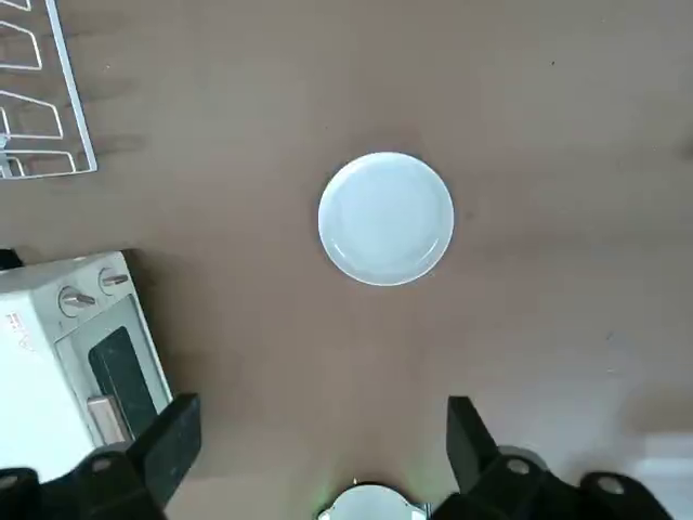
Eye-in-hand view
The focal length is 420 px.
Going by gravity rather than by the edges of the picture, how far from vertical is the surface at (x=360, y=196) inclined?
88°
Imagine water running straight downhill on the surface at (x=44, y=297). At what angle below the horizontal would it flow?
90°
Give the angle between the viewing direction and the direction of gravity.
16°
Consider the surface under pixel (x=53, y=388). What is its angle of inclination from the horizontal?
2°
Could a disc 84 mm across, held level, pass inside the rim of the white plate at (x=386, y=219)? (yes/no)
Yes
